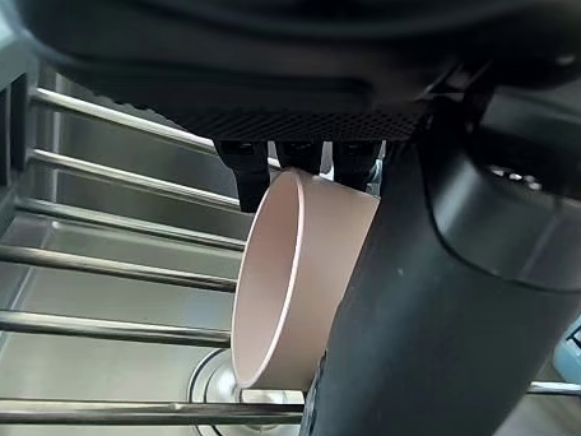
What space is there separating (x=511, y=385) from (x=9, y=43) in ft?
0.579

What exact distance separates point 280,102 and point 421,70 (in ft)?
0.073

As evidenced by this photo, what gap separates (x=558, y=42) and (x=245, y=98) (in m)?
0.045

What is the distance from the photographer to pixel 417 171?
0.202ft

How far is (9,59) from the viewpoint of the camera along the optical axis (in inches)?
5.60

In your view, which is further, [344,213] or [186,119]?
[344,213]

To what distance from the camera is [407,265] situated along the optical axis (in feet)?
0.198

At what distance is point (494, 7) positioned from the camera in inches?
1.68

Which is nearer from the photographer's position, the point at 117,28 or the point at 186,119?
the point at 117,28

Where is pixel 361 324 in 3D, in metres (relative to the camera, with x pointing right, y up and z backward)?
(0.014, -0.020, -0.073)

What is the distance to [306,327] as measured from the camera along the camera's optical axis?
0.449 feet

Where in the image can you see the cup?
(287,273)

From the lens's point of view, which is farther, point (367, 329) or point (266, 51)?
point (367, 329)

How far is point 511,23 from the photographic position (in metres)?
0.044

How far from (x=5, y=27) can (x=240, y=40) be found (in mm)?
138

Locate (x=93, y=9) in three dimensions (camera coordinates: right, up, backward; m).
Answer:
(-0.023, 0.024, -0.047)

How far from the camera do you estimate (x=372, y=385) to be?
0.247 ft

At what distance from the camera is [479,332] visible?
0.058m
